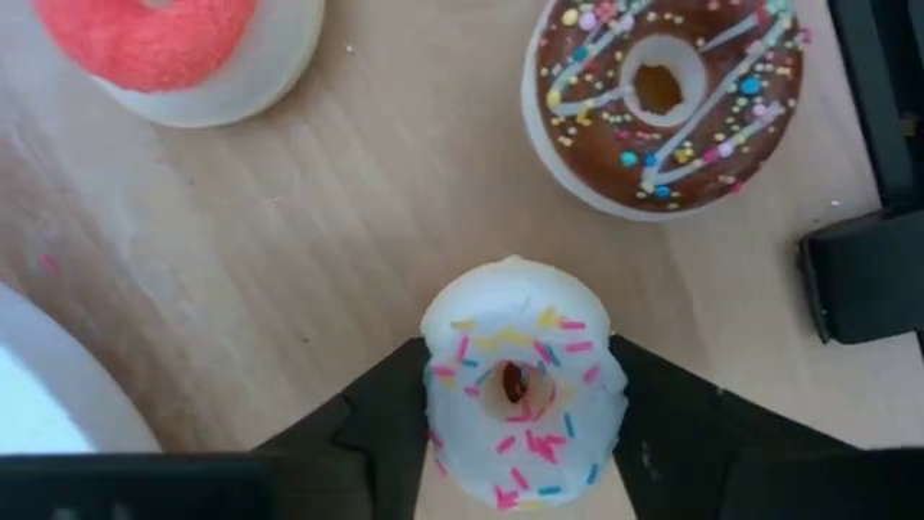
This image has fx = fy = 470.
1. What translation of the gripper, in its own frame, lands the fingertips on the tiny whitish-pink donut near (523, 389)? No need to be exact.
right 2 millimeters / down 3 millimeters / back 12 millimeters
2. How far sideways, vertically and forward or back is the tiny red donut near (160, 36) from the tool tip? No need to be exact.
left 60 millimeters / up 65 millimeters / back 12 millimeters
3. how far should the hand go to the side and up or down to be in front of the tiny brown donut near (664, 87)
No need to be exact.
right 26 millimeters / up 57 millimeters
